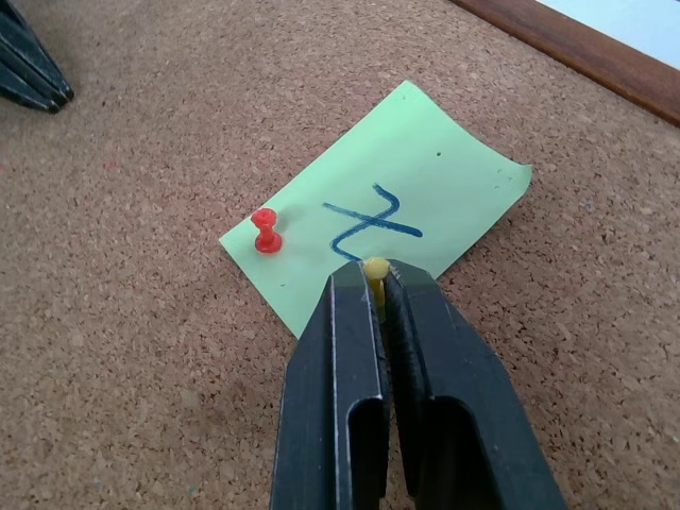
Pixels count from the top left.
**Distance of the green note seen at (x=426, y=181) relative to the red pushpin seen at (x=265, y=231) (millimetres)? Leave out the unit.**
49

**Distance of the yellow pushpin seen at (x=376, y=267) relative to the surface at (x=239, y=374) (millimetres)? Leave out the unit.**
43

**Distance of the surface at (x=216, y=244) relative to the surface at (x=261, y=490) (millimetres)? Leave out the unit.**
66

**Distance of the surface at (x=69, y=325) relative to the surface at (x=224, y=129) (millimetres)? Leave out the unit.**
78

**Distance of the surface at (x=652, y=103) relative to the surface at (x=156, y=112) (millimetres)? Leave out the unit.**
163

**From the camera, how far is the yellow pushpin seen at (x=376, y=267) (millimetres)? Leave out the unit.**
96

